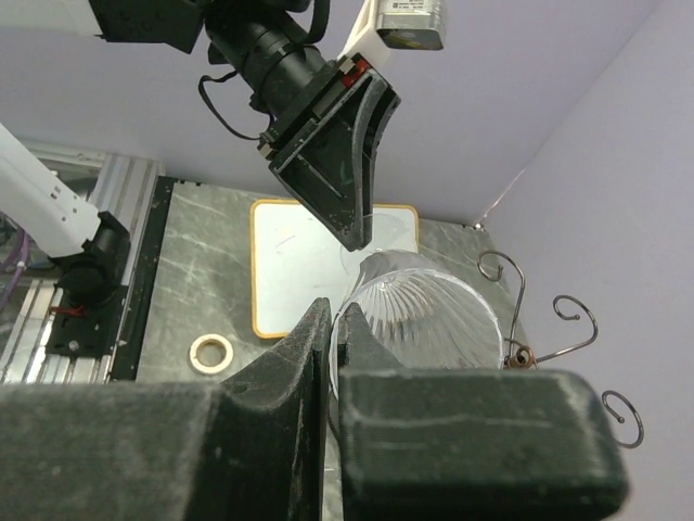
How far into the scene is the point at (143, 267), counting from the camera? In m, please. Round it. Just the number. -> 0.68
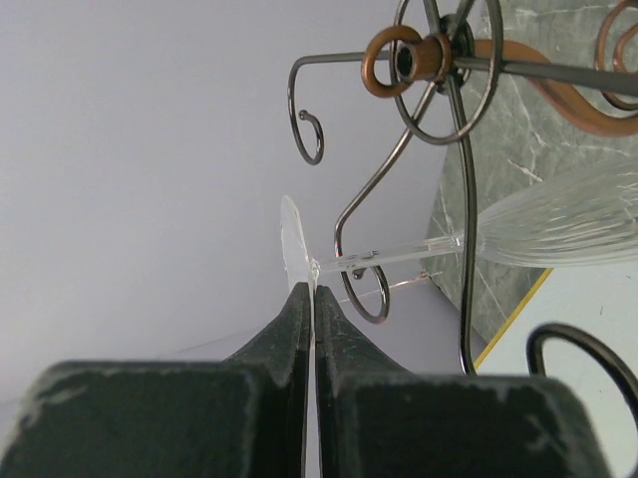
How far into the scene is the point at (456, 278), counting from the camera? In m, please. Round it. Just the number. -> 0.66
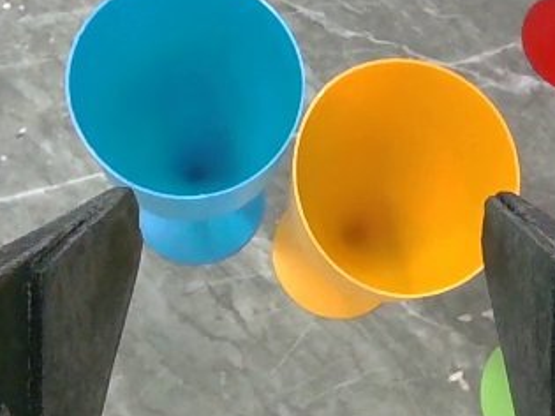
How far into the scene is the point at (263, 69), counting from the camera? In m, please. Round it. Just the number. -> 0.28
